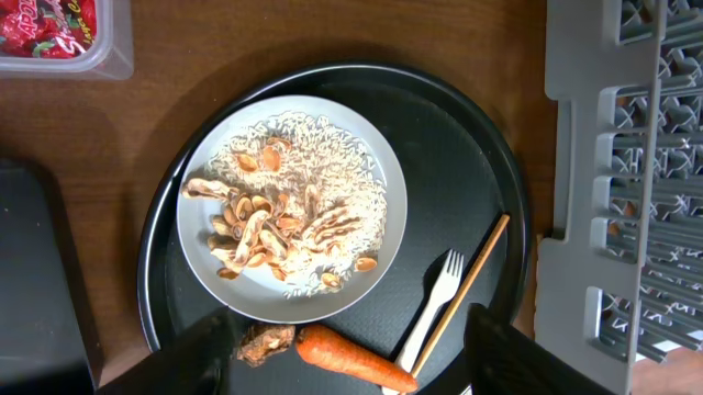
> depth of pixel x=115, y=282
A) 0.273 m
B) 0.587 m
A
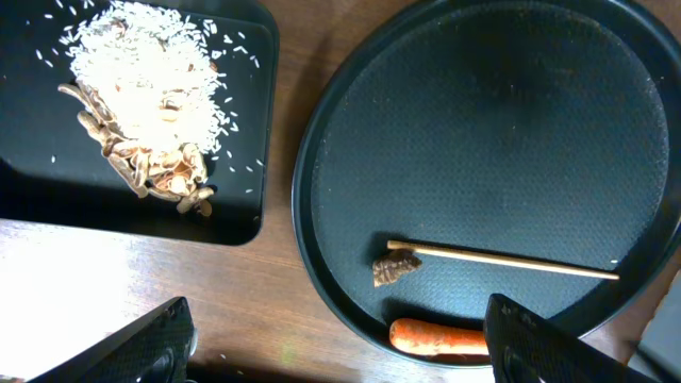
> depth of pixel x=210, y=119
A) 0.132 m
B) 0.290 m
B
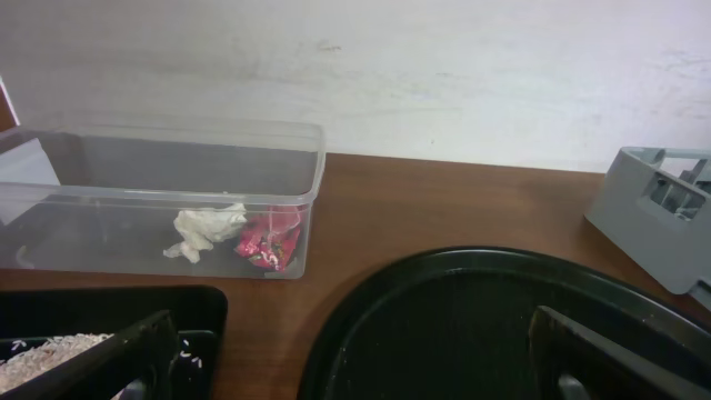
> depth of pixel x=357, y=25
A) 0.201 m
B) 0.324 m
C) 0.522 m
C
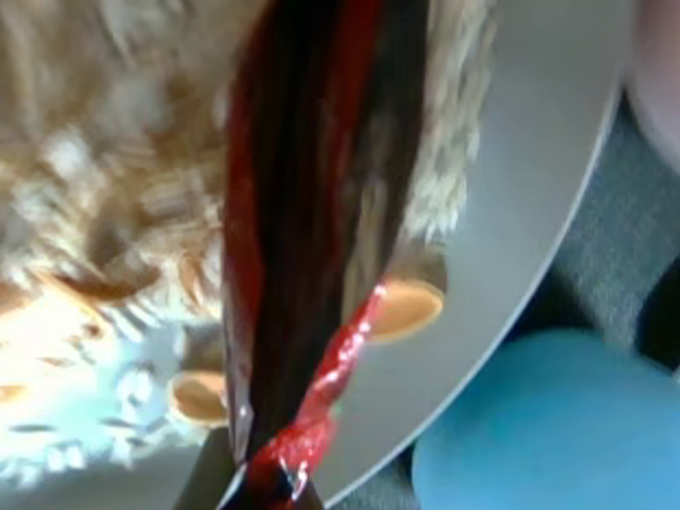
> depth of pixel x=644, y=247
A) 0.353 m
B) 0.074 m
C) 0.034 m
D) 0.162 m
D
